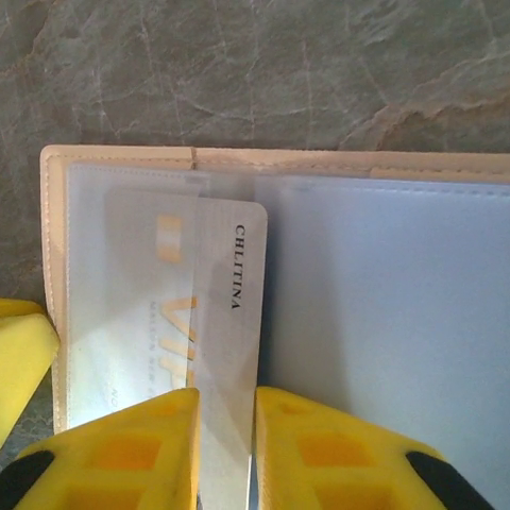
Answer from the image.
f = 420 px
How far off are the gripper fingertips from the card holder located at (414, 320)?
0.044 metres
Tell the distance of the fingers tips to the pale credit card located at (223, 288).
0.027 metres
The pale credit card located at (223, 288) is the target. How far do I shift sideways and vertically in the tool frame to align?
0.001 metres to the left / 0.023 metres up
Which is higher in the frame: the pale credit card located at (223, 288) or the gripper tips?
the pale credit card located at (223, 288)
